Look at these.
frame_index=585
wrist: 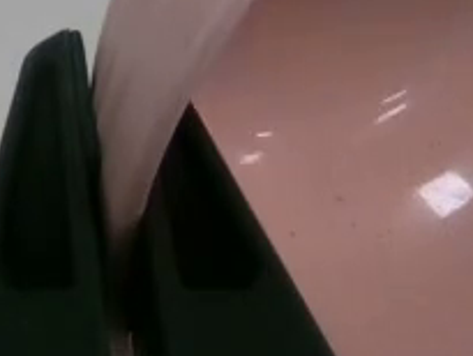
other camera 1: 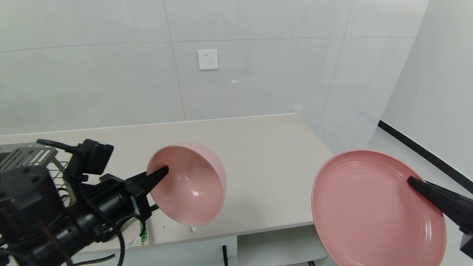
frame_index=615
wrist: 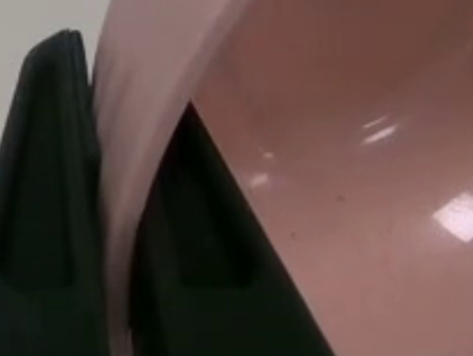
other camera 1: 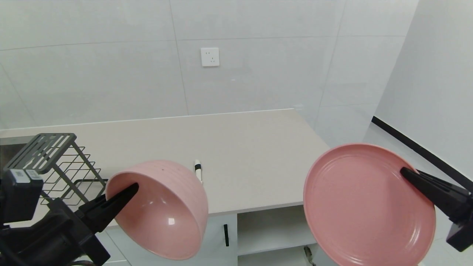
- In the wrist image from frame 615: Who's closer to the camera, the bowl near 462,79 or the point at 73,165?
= point at 73,165
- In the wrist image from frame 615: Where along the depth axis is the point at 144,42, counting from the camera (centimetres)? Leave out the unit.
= 8.7
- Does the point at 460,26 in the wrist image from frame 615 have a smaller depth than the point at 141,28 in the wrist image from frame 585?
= No
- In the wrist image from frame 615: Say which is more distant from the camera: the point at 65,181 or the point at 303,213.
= point at 303,213
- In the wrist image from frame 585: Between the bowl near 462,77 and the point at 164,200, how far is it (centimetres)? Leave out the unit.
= 9.9
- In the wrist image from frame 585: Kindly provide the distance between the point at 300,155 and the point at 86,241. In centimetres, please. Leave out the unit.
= 8.6
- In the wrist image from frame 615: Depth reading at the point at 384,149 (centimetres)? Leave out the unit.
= 16.8
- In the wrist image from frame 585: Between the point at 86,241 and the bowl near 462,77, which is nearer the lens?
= point at 86,241
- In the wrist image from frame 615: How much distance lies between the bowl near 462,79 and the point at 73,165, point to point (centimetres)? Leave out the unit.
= 10.5
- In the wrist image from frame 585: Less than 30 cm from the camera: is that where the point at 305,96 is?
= Yes
